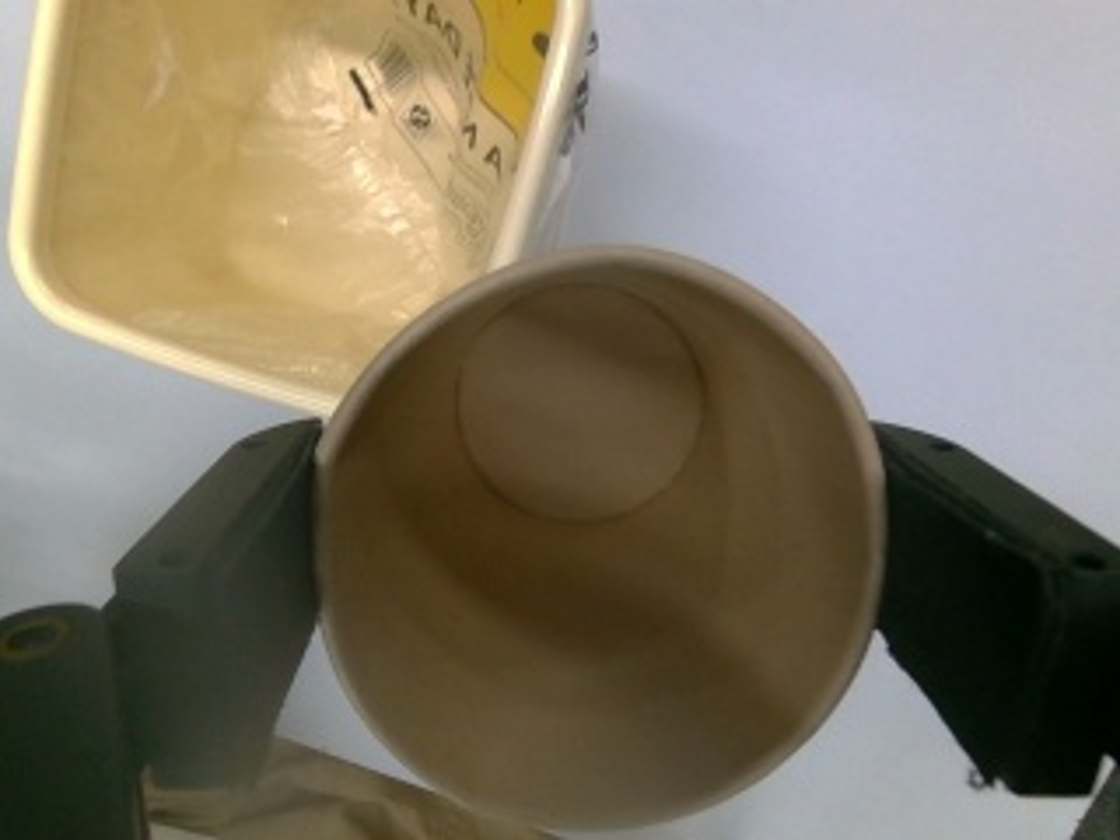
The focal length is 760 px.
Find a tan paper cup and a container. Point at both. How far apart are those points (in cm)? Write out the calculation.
Tan paper cup: at (603, 481), depth ≈ 16.5 cm
Container: at (292, 155), depth ≈ 35.7 cm
Gap across the image ≈ 18.5 cm
Depth gap = 35.7 - 16.5 = 19.2 cm
Straight-line distance = √(gap across the image² + depth gap²) = √(18.5² + 19.2²) = 26.7 cm
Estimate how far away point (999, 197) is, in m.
0.352
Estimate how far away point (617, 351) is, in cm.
15.6
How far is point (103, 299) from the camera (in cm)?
25.9
